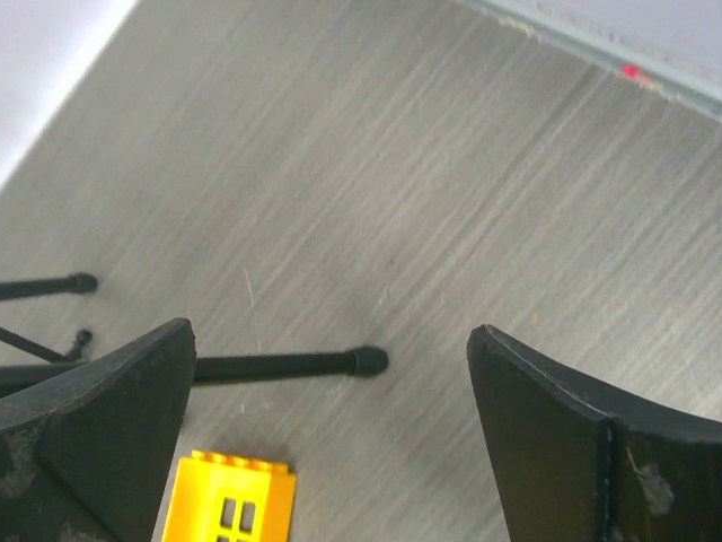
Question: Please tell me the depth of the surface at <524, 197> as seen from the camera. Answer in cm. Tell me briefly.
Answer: 27.8 cm.

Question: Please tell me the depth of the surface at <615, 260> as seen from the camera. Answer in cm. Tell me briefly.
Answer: 25.3 cm.

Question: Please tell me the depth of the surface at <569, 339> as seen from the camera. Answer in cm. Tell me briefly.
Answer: 25.2 cm.

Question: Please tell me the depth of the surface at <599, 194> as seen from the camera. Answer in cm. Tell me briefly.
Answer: 26.4 cm.

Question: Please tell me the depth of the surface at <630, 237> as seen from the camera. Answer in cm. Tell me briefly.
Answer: 25.4 cm.

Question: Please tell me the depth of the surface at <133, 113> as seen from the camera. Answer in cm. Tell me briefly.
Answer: 42.5 cm.

